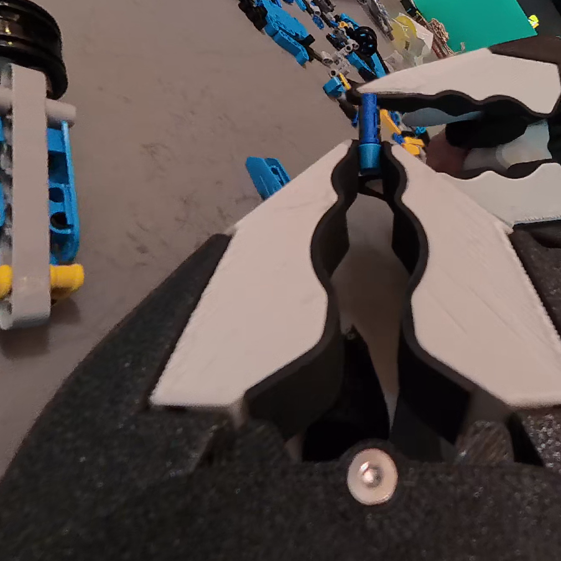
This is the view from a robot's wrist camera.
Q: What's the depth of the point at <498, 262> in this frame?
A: 8.1 cm
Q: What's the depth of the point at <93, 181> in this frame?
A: 17.0 cm
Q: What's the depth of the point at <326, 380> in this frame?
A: 7.7 cm
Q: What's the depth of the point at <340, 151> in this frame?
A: 11.8 cm
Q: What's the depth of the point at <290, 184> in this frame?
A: 10.9 cm
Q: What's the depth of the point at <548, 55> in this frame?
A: 16.0 cm
